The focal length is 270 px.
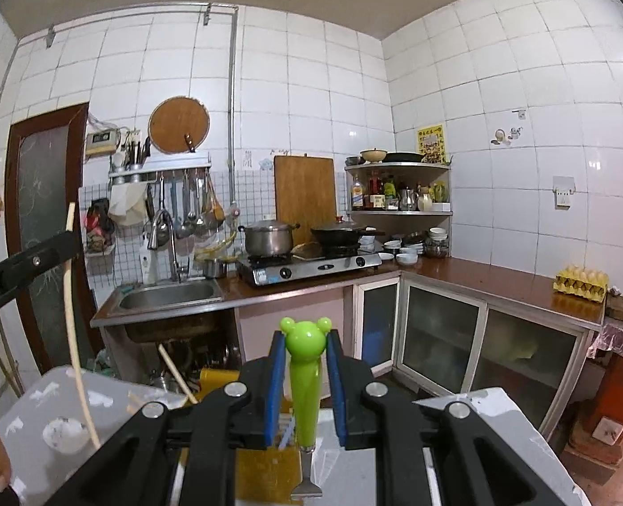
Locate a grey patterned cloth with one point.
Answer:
(63, 418)

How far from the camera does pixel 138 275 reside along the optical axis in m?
1.35

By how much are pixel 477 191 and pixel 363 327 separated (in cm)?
112.9

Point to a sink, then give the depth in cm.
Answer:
(169, 294), 113.5 cm

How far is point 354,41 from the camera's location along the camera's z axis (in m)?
1.81

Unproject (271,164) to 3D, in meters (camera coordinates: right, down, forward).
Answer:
(-0.251, -0.556, 1.648)

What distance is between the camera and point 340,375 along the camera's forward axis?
3.34 inches

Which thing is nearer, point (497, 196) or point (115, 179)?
point (115, 179)

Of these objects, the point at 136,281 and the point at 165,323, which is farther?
the point at 136,281

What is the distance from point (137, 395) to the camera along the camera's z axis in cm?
42.0

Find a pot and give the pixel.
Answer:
(268, 240)

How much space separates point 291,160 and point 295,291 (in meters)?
0.93

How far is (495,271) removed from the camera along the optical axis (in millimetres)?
1318

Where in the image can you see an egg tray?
(579, 284)

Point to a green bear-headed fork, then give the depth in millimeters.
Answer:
(304,400), 122 millimeters

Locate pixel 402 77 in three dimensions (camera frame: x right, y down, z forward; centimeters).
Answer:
(76.7, -147.8, 186.0)

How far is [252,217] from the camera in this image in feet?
5.36

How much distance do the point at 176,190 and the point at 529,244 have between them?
2038 mm

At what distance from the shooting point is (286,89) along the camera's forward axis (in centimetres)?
162.7

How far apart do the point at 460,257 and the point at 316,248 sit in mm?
1003

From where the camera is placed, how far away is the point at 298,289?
1.19 metres

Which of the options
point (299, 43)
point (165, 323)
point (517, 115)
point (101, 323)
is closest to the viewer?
point (101, 323)
